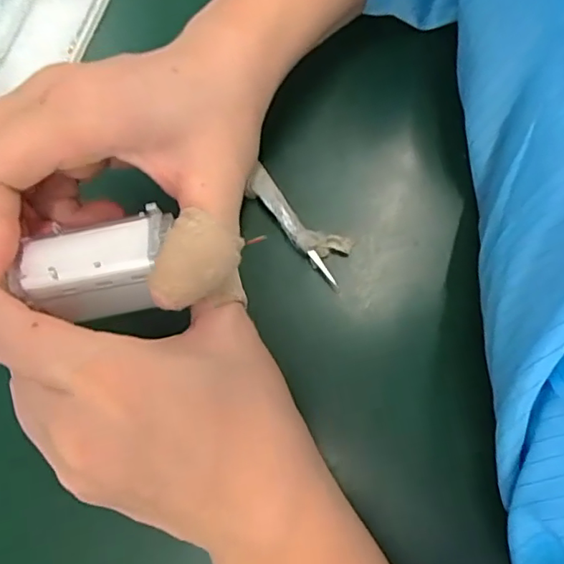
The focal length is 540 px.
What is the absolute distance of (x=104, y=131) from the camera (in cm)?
17.2

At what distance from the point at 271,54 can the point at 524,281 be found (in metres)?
0.130

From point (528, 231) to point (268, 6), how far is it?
0.437 ft

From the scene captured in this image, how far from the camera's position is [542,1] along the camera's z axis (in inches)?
7.99

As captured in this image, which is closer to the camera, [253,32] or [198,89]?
[198,89]

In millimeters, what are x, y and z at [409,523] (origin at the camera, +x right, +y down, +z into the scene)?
(57, 109, 239)

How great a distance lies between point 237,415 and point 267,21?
0.496ft

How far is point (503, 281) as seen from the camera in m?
0.193

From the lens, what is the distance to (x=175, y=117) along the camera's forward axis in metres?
0.182

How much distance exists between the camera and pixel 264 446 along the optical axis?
169 millimetres

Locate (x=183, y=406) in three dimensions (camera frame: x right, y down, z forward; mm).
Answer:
(-30, 38, 163)

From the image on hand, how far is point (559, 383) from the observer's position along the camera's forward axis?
0.153 metres

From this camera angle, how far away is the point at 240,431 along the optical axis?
168mm

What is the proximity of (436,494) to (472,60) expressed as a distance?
0.644ft

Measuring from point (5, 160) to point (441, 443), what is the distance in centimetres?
21.7

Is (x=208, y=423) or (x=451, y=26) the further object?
(x=451, y=26)

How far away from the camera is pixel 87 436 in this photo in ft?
0.518

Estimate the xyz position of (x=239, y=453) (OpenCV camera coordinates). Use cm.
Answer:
(-1.3, 5.4, 16.7)

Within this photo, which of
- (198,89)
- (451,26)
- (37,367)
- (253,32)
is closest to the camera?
(37,367)

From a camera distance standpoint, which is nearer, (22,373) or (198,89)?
(22,373)

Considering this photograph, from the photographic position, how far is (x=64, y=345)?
6.47 inches

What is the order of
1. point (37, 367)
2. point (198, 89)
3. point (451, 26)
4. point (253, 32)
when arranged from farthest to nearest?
point (451, 26)
point (253, 32)
point (198, 89)
point (37, 367)

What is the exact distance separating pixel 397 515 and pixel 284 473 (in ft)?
0.333
